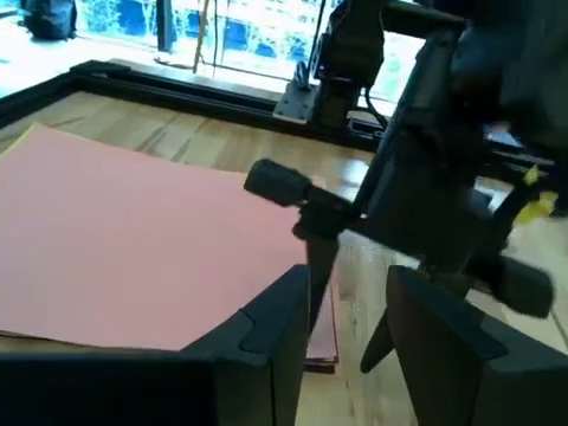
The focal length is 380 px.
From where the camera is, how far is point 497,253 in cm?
20.4

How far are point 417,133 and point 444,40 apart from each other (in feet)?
0.17

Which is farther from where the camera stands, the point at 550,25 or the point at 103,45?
the point at 103,45

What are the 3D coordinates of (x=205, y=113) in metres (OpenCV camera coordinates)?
(-0.112, -0.144, 0.563)

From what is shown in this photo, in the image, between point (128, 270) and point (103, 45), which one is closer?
point (128, 270)

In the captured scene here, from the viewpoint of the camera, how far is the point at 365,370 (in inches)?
9.36

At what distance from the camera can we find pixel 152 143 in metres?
0.47

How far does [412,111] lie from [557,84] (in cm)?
7.7

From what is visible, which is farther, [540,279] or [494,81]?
[540,279]

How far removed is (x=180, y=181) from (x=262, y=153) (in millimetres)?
124

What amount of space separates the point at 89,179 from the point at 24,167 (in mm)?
62

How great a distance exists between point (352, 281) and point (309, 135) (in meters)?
0.28

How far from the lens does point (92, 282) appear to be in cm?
29.0

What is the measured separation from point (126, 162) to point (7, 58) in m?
3.00

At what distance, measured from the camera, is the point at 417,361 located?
0.271ft

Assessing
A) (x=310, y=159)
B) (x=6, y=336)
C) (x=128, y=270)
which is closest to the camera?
(x=6, y=336)

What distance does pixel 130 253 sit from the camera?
0.32 metres

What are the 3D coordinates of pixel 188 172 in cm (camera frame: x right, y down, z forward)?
(-10.4, -4.5, 43.4)

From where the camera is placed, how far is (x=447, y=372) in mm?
67

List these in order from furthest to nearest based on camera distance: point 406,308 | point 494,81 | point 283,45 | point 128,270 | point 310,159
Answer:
point 283,45, point 310,159, point 128,270, point 494,81, point 406,308

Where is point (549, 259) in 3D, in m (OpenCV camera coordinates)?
(0.296, 0.052, 0.400)

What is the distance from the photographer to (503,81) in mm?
146

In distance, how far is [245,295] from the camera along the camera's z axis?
0.30 meters
